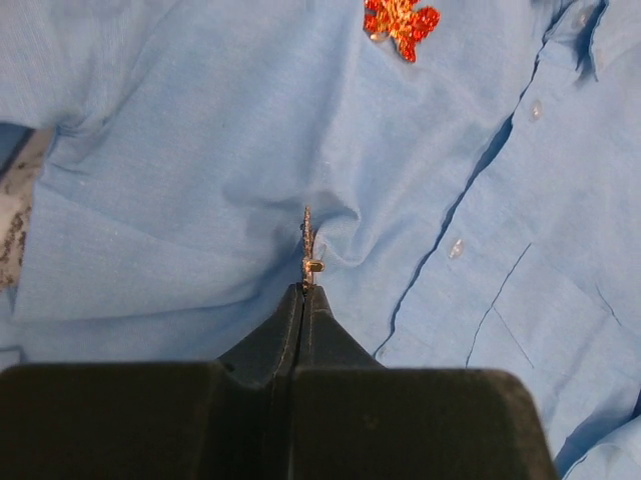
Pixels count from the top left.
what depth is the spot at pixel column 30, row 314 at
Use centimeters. It's 12.6 cm away.
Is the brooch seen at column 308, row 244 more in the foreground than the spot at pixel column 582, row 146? Yes.
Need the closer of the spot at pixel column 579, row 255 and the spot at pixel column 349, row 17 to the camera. That would be the spot at pixel column 349, row 17.
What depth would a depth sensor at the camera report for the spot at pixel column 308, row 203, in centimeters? Maybe 16.5 cm.
